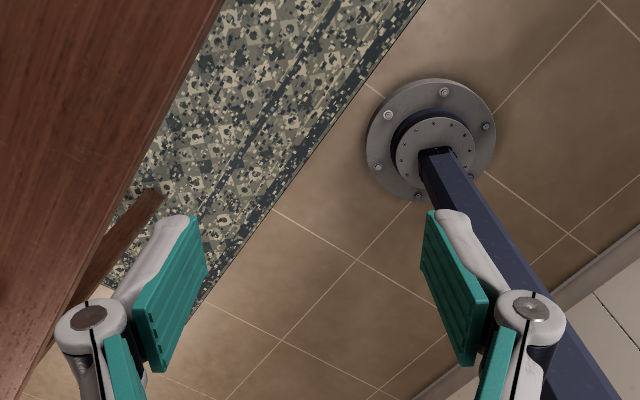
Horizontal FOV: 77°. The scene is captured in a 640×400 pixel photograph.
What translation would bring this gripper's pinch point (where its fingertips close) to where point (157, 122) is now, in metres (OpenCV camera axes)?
(-0.155, -0.093, 0.256)

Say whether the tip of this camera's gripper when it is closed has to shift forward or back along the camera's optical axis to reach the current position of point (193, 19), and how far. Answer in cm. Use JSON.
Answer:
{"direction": "forward", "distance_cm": 20.6}

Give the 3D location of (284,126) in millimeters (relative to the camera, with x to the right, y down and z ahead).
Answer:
(-103, -212, 1163)

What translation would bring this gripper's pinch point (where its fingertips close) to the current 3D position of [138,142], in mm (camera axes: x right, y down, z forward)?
(-176, -75, 261)

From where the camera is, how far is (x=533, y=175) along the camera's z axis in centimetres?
121.5

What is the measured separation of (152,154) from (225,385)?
1068 millimetres

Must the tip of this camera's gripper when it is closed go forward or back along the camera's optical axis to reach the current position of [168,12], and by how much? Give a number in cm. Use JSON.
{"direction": "forward", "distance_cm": 20.4}

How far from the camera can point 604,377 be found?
453 millimetres

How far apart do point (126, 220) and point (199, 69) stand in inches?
18.15

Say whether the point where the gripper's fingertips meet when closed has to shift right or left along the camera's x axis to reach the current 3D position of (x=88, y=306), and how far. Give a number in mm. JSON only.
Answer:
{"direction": "left", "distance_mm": 53}

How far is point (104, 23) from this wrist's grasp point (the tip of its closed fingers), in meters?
0.325

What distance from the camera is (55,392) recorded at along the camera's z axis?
1.791 metres

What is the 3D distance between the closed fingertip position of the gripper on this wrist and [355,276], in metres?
1.317

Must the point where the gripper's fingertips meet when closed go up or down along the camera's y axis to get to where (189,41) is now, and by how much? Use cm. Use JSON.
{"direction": "up", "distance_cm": 15.6}

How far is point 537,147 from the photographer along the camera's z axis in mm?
1172

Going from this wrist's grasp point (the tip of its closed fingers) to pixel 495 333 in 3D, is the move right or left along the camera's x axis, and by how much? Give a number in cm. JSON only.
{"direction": "right", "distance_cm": 4.2}

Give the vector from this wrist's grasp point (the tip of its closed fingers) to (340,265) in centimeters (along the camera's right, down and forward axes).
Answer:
(7.4, 21.0, 126.6)

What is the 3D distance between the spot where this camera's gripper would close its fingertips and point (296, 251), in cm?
125.6

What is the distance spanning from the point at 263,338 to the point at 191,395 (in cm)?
49.9

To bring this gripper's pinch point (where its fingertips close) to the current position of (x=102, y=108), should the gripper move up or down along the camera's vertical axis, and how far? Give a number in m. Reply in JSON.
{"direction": "up", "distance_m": 0.105}
